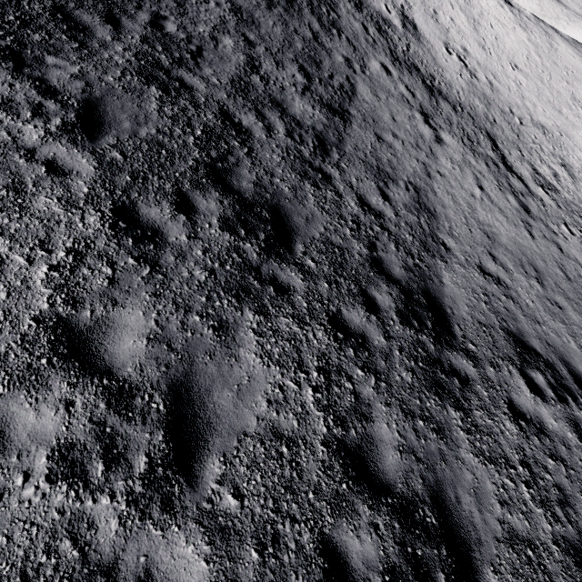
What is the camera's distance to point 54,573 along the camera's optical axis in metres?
2.68

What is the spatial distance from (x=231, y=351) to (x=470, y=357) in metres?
5.21

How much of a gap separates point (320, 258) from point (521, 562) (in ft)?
18.9

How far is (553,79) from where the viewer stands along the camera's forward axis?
21016 millimetres

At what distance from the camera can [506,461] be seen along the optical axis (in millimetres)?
5164

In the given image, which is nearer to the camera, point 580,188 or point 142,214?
point 142,214

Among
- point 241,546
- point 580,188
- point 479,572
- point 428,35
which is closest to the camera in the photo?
point 241,546

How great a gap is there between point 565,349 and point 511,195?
753 centimetres

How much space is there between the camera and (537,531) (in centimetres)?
462

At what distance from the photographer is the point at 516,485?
4.96 m

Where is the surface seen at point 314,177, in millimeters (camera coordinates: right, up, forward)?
(612, 2988, 7680)

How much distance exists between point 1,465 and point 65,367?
3.35ft

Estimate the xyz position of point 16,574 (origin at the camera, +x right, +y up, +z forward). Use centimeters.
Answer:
(-245, -253, 260)

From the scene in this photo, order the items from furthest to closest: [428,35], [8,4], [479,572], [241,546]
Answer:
[428,35] > [8,4] > [479,572] > [241,546]

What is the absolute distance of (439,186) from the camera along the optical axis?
414 inches

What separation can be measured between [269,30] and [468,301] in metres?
11.4

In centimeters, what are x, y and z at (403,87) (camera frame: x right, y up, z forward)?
(530, 960, 1374)

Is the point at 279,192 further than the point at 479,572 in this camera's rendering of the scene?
Yes

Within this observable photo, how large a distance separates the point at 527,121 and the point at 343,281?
20166mm

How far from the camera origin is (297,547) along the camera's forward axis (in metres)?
3.43

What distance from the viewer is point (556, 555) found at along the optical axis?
4.51 meters

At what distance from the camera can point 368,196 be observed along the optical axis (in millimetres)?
8227

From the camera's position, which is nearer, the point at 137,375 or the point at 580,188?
the point at 137,375
